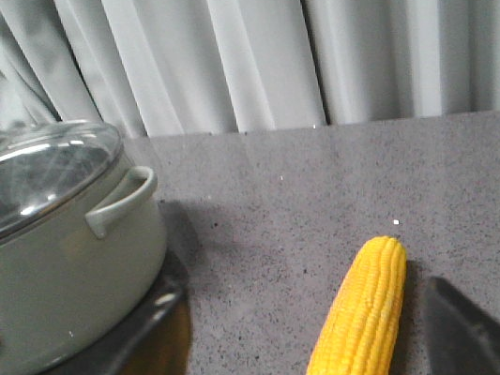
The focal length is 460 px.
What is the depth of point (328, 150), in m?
0.63
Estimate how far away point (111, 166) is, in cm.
38.9
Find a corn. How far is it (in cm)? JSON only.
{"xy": [349, 365], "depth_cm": 28.1}
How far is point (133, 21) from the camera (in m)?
0.68
